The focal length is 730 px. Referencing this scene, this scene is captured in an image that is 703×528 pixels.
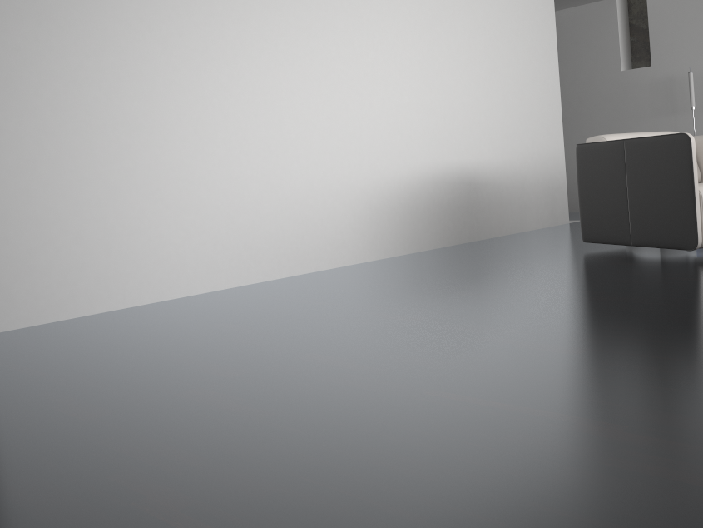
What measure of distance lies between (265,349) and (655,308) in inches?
55.0

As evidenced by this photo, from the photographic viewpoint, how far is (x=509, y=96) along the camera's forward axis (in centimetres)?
601

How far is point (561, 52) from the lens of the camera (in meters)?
8.05

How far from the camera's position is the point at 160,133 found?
11.8 feet

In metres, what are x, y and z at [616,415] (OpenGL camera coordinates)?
(0.56, -0.32, -1.61)

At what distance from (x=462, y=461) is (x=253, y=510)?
0.40 meters

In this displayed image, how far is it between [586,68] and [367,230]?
174 inches

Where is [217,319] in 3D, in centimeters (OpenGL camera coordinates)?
(-55, -23, -305)

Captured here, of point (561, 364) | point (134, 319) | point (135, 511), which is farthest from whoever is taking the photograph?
point (134, 319)

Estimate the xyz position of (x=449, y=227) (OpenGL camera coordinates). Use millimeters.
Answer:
(722, 269, -5419)

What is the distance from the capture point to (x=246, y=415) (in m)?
1.76

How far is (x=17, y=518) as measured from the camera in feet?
4.23

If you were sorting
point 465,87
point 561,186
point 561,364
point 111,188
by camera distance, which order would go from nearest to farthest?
point 561,364
point 111,188
point 465,87
point 561,186

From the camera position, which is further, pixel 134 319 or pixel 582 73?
pixel 582 73

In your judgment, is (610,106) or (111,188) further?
(610,106)

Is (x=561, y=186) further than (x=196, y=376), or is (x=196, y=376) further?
(x=561, y=186)

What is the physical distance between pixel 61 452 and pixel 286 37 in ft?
10.2

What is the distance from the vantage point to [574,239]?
531 centimetres

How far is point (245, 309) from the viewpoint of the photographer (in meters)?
3.25

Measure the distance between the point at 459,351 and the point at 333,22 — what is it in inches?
113

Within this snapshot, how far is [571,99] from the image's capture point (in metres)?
8.06

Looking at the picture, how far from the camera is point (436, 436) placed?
61.1 inches

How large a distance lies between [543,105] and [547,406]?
204 inches
